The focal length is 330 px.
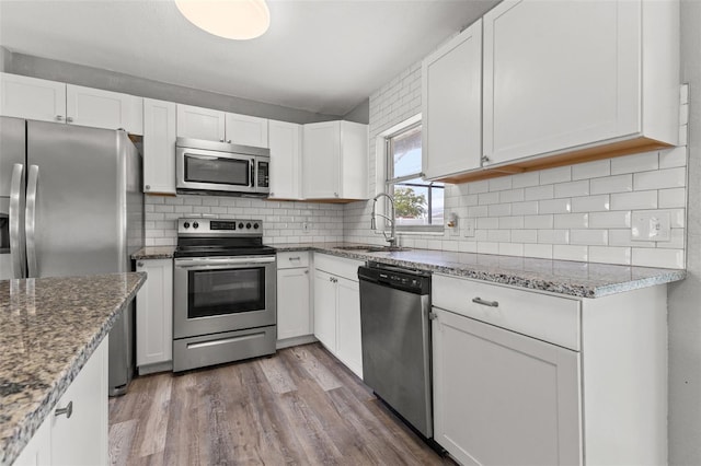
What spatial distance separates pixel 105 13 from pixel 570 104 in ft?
8.97

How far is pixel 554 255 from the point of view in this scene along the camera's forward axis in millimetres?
1725

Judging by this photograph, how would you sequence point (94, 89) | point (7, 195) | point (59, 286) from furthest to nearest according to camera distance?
point (94, 89) > point (7, 195) > point (59, 286)

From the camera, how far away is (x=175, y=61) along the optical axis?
8.98 feet

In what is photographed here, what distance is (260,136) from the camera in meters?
3.22

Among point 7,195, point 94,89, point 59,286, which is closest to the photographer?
point 59,286

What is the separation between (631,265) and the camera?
1433 millimetres

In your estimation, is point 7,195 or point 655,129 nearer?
point 655,129

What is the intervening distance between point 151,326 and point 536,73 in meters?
2.91

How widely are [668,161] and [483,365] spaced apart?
110 cm

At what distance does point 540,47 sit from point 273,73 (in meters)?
2.19

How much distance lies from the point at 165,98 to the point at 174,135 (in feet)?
1.81

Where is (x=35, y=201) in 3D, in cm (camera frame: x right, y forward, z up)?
(-192, 204, 19)

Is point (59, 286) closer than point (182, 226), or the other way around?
point (59, 286)

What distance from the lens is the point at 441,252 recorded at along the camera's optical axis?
238 cm

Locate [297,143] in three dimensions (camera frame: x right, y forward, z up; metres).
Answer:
(-0.54, 3.40, 0.91)

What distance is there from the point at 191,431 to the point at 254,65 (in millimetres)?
2656

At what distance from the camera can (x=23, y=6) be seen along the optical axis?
6.82 ft

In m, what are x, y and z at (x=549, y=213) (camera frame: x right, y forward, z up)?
(1.05, 1.76, 0.10)

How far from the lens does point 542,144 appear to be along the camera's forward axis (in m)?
1.48

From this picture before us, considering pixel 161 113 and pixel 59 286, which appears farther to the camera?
pixel 161 113

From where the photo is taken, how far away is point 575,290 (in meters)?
1.02

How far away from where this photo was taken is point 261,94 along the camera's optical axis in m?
3.38
